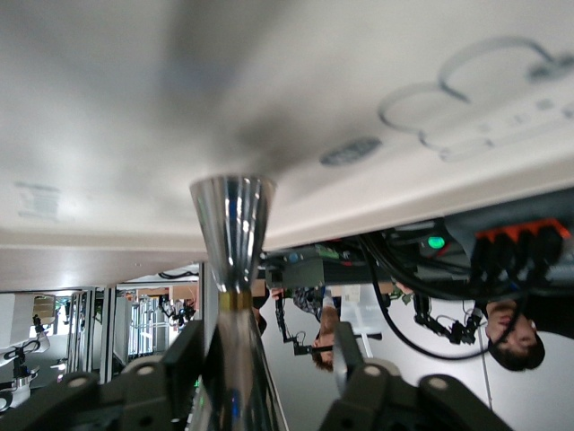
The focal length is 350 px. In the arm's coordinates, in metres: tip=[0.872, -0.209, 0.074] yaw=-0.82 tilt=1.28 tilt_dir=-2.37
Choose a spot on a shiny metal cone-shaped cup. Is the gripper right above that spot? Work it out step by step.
Shiny metal cone-shaped cup: pixel (238, 400)
Spot straight below the gripper: (260, 196)
Gap right in the picture: about -0.010 m
Gap up in the picture: about 0.036 m (measured parallel to the ground, though from here the point appears below the landing spot)
Picture right, in the arm's axes = (cos(yaw), sin(yaw)) = (cos(-0.82), sin(-0.82)) = (0.682, -0.731)
Picture up, in the arm's axes = (-sin(yaw), cos(yaw)) = (0.731, 0.682)
Move = gap right * picture right + gap up * picture up = -0.010 * (0.682, -0.731) + 0.036 * (0.731, 0.682) = (0.019, 0.032) m
Goal = tip + move = (0.872, -0.209) + (0.019, 0.032) = (0.891, -0.177) m
Distance to move = sqrt(0.019^2 + 0.032^2) = 0.037 m
Lined up (within 0.02 m)? 0.037 >= 0.02, so no
